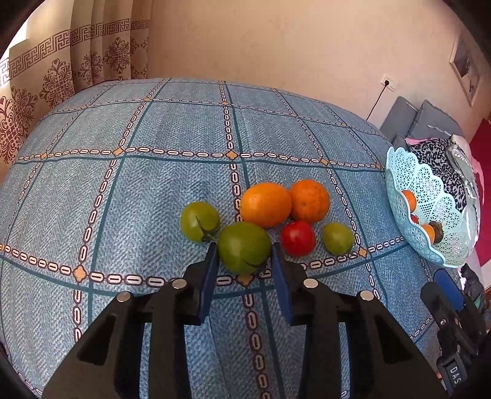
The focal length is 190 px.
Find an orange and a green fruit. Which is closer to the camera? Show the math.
Orange: at (266, 203), depth ≈ 14.2 cm
Green fruit: at (244, 244), depth ≈ 10.9 cm
Comparison: 10.9 < 14.2
Answer: green fruit
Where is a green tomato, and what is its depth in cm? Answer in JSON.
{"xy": [338, 237], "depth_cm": 14.6}
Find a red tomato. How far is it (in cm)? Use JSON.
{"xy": [297, 237], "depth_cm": 13.8}
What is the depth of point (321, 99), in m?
1.035
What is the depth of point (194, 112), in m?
0.244
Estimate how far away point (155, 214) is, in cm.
14.1
